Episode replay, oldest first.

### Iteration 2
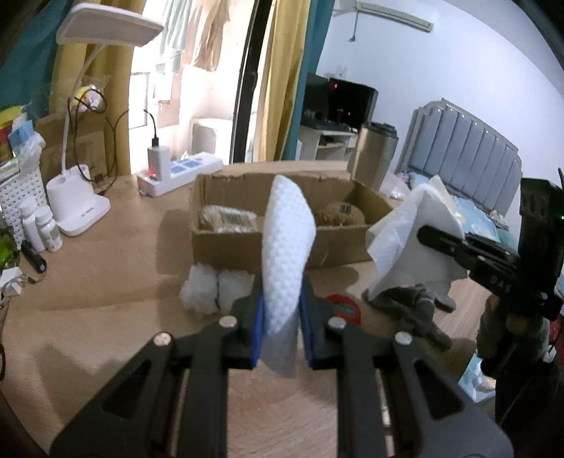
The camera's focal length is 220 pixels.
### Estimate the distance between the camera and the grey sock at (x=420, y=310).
~194 mm

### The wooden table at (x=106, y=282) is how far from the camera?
~179 mm

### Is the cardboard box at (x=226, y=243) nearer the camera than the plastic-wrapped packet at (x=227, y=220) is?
yep

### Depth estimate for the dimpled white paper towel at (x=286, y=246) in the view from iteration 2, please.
~106 mm

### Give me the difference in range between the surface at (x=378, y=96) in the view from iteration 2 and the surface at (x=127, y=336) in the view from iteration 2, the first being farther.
~1524 mm


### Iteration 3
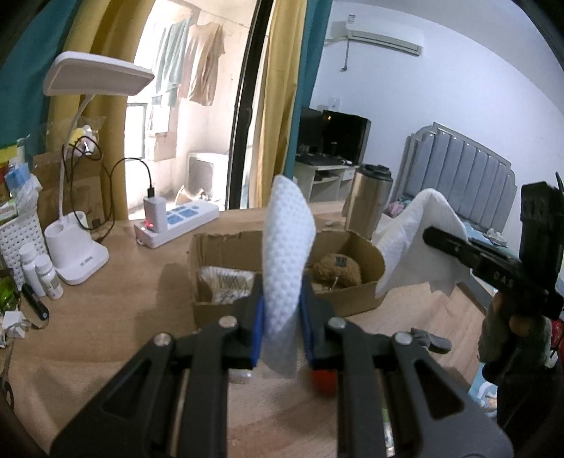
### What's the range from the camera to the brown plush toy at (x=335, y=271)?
~313 mm

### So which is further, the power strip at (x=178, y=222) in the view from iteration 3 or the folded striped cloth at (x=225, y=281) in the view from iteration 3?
the power strip

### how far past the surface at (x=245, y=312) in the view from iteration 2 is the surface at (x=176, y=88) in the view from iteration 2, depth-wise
~1729 mm


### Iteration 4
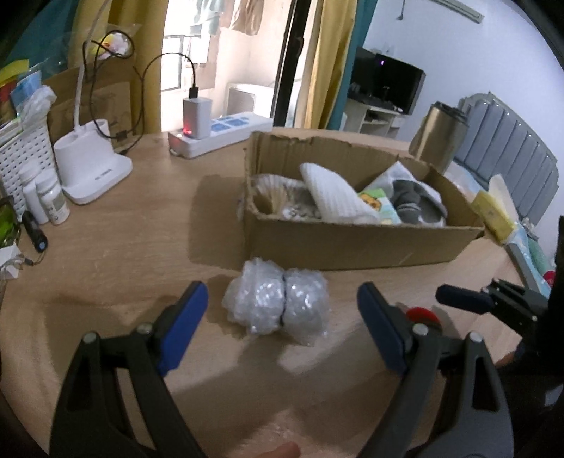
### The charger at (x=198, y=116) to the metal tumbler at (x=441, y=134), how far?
~399 mm

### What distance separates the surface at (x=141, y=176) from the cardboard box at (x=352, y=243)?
~262 mm

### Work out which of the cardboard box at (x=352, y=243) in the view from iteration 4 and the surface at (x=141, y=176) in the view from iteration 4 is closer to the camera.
the cardboard box at (x=352, y=243) in the view from iteration 4

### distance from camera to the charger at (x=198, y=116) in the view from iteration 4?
~249 mm

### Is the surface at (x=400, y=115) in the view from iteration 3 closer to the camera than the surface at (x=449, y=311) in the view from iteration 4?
nope

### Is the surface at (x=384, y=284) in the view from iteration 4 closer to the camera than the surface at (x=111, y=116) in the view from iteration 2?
yep

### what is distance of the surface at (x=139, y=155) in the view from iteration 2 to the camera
~1875 mm

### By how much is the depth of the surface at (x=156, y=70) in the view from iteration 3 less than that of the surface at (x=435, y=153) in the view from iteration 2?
574 mm

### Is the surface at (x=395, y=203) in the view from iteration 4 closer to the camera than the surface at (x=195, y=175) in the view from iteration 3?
yep

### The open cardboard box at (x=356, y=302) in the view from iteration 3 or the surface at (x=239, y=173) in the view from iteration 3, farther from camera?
the surface at (x=239, y=173) in the view from iteration 3

